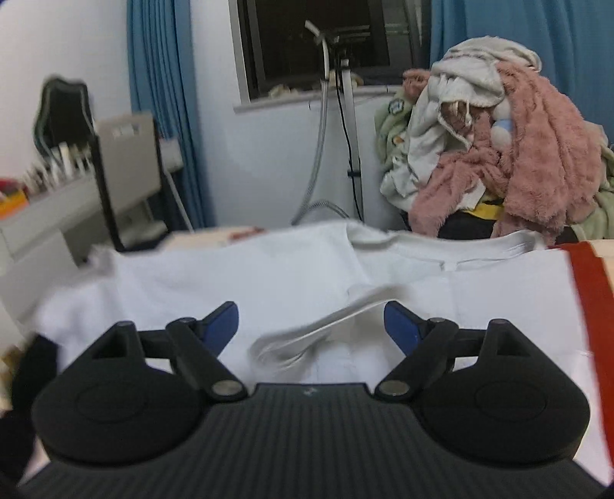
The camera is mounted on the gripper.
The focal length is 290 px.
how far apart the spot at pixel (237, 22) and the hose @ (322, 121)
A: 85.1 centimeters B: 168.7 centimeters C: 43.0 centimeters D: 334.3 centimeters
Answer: A: 85.1 centimeters
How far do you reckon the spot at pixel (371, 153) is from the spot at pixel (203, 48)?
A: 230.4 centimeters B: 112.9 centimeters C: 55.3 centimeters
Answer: B: 112.9 centimeters
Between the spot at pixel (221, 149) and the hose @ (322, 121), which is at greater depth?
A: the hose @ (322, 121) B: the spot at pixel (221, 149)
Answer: B: the spot at pixel (221, 149)
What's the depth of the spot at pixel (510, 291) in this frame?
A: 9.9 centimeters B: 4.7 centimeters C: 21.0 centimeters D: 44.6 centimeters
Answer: C: 21.0 centimeters
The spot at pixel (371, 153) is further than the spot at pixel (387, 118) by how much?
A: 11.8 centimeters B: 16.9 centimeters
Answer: B: 16.9 centimeters
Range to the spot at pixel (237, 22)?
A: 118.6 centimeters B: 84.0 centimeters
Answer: A: 118.6 centimeters
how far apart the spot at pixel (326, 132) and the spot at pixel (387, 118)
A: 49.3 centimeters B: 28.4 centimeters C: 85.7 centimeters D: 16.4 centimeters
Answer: B: 28.4 centimeters
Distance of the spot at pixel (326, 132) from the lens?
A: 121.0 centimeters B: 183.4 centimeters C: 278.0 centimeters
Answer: A: 121.0 centimeters
